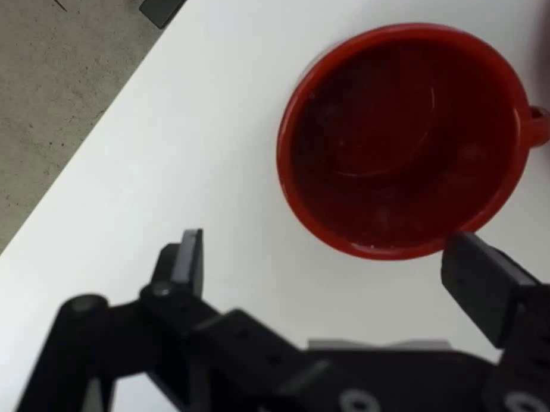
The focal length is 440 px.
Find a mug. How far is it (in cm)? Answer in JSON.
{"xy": [404, 138], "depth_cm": 23.2}
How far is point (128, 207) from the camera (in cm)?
27.4
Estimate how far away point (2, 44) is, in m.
1.183
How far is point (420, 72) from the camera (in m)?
0.220
